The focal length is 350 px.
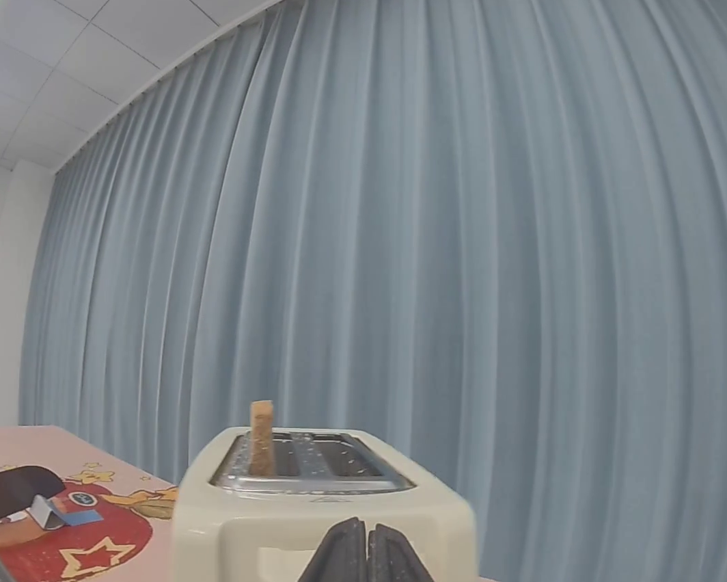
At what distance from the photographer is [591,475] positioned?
63.0 centimetres

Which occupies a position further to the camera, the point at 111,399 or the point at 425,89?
the point at 111,399

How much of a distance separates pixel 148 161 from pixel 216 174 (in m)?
0.831

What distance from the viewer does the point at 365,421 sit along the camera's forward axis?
0.892m

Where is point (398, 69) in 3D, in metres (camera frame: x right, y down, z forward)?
(0.118, -0.791, 1.172)

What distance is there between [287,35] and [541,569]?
2257 millimetres

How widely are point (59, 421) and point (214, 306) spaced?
185.6cm

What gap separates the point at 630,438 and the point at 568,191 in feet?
1.982

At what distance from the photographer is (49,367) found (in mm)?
2124

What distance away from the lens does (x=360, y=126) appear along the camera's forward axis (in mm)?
1127

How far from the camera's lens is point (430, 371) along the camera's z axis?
0.849 metres

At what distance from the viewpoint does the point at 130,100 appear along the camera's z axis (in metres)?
2.332

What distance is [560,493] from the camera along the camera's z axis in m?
0.650

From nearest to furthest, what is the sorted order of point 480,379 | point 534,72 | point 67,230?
point 480,379
point 534,72
point 67,230

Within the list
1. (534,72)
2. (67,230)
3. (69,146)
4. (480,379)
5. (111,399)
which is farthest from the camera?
(69,146)

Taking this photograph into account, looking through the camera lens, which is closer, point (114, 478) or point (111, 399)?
point (114, 478)

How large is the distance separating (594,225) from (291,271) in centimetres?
87.0

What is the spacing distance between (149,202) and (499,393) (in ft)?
6.188

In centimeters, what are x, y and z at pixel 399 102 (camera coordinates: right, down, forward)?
(11.5, -62.7, 112.3)

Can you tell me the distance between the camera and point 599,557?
57.5 centimetres

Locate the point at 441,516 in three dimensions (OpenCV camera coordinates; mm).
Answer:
(28, 82, 111)

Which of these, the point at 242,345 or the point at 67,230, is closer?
the point at 242,345

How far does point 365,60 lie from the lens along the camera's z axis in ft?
3.954
